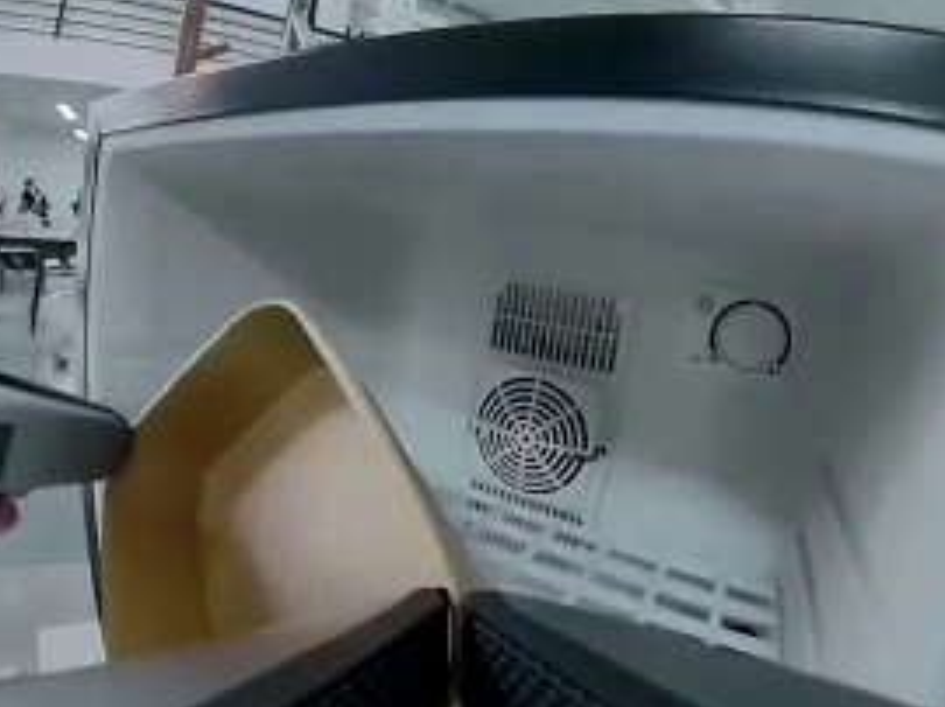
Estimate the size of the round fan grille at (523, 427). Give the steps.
True size ≈ 8.2 cm
Endpoints: (489, 392), (575, 479)
Apparent size = sqrt((575 - 489)^2 + (479 - 392)^2) = 122 px
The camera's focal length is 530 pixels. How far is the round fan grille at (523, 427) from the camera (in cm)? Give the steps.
Depth = focal length * true size / apparent size = 530 * 8.2 / 122 = 35.6 cm
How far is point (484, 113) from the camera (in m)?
0.128
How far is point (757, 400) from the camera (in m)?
0.281
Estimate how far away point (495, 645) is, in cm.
9.2
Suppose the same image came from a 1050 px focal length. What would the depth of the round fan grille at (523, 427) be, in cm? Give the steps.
Depth = focal length * true size / apparent size = 1050 * 8.2 / 122 = 70.6 cm
